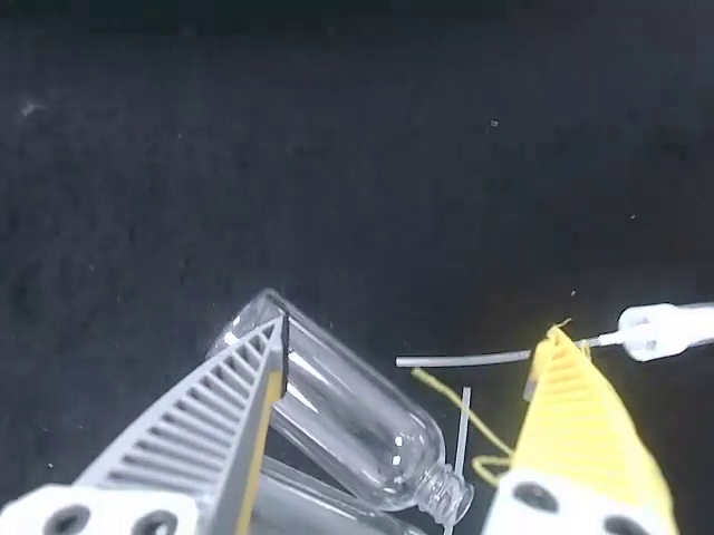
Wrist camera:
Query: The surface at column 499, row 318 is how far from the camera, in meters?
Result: 0.233 meters
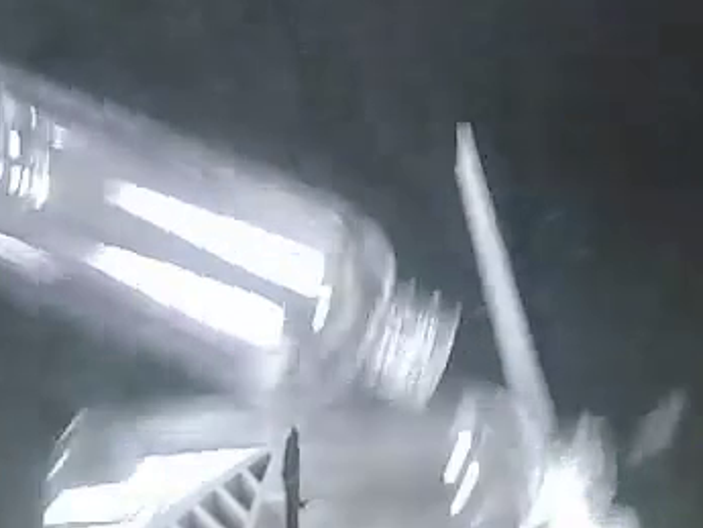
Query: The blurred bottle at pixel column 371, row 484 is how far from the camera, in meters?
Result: 0.224 meters
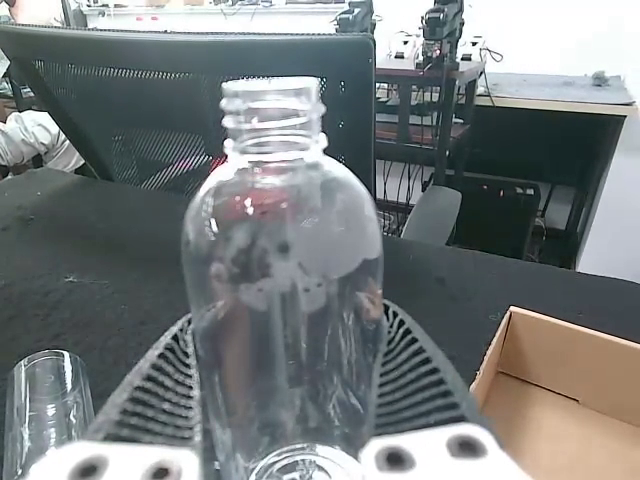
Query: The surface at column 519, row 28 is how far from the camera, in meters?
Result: 1.519 meters
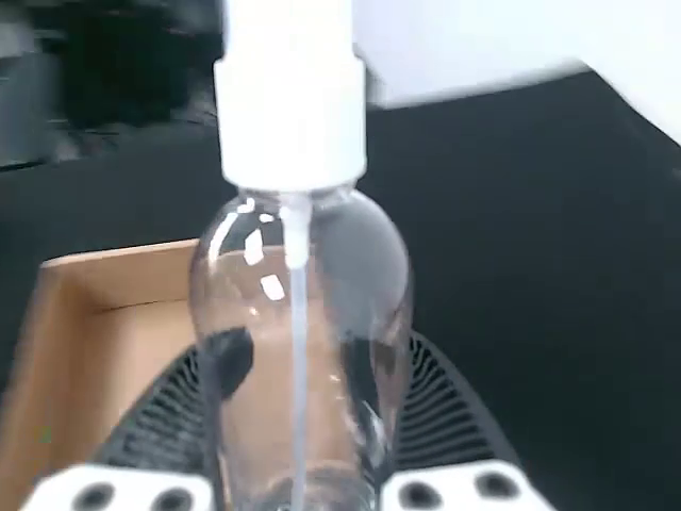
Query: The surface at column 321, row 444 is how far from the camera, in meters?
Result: 0.098 meters
